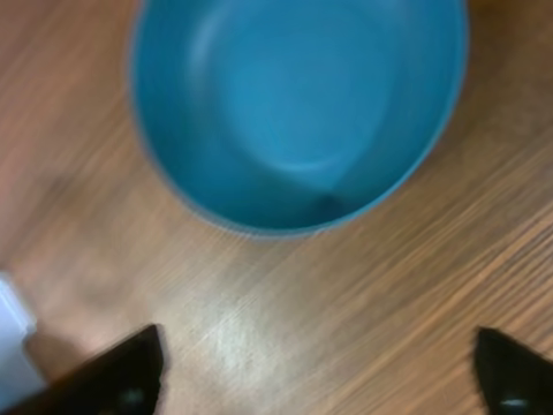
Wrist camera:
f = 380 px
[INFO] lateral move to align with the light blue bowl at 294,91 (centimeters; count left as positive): +2.5
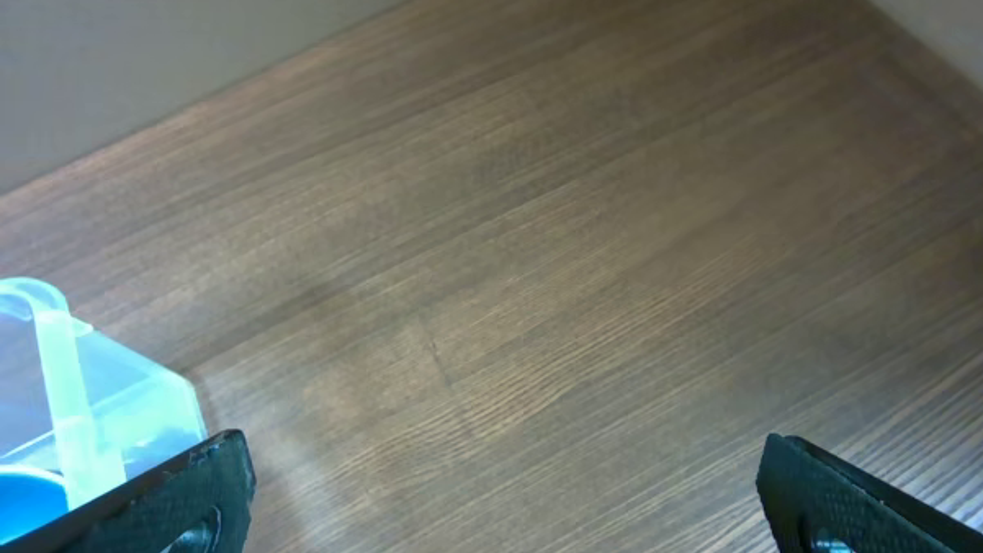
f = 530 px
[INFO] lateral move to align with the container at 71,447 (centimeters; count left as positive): +19.1
